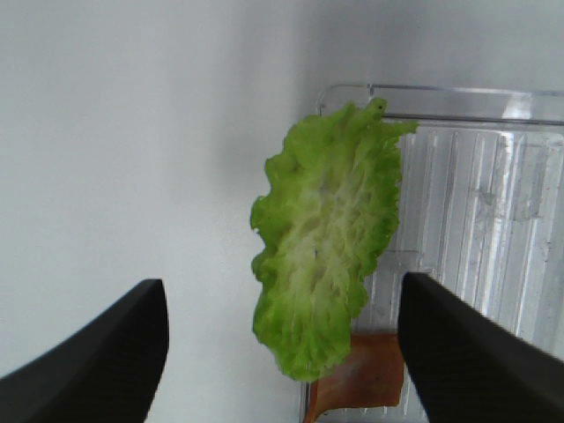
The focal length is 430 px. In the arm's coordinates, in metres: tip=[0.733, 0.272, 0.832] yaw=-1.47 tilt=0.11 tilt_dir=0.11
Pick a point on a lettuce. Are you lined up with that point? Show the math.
Lettuce: pixel (326, 219)
Spot straight below the gripper: (279, 274)
Gap right in the picture: about 0.019 m
Gap up in the picture: about 0.008 m
Picture right, in the arm's axes = (cos(yaw), sin(yaw)) = (cos(-1.47), sin(-1.47)) = (0.101, -0.995)
Picture up, in the arm's axes = (-sin(yaw), cos(yaw)) = (0.995, 0.101)
Move = gap right * picture right + gap up * picture up = 0.019 * (0.101, -0.995) + 0.008 * (0.995, 0.101) = (0.010, -0.018) m
Target = tip + move = (0.733, 0.272) + (0.010, -0.018) = (0.743, 0.254) m
Length of the move = sqrt(0.010^2 + (-0.018)^2) = 0.021 m
Lined up (within 0.02 m)? 0.021 >= 0.02, so no
